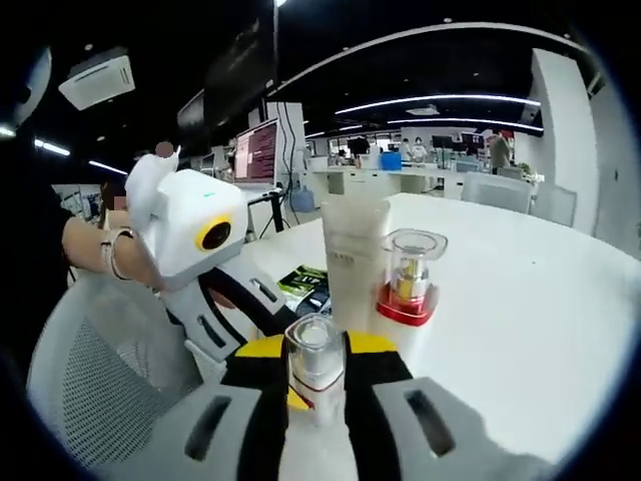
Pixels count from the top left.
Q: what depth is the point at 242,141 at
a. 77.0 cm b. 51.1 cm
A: a.
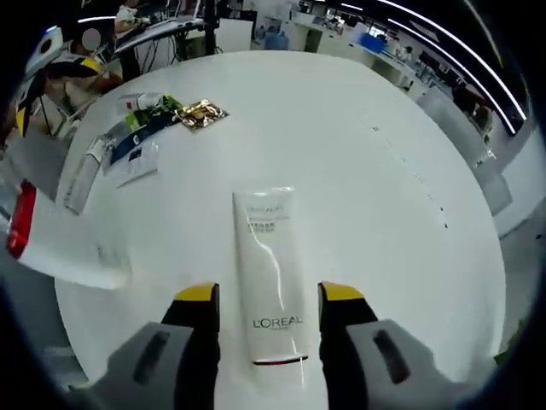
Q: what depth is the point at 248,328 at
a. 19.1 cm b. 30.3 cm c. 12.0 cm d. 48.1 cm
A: c.
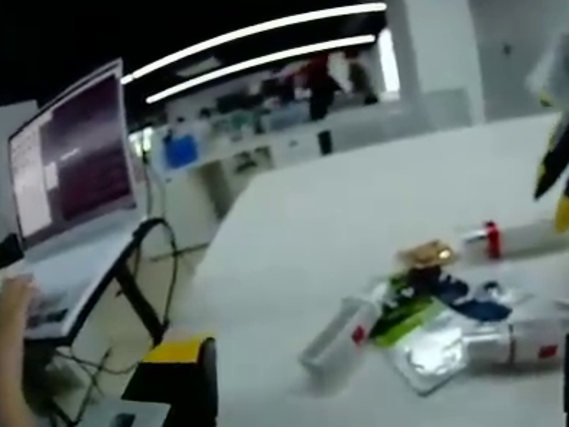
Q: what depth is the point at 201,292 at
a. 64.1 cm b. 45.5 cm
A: b.
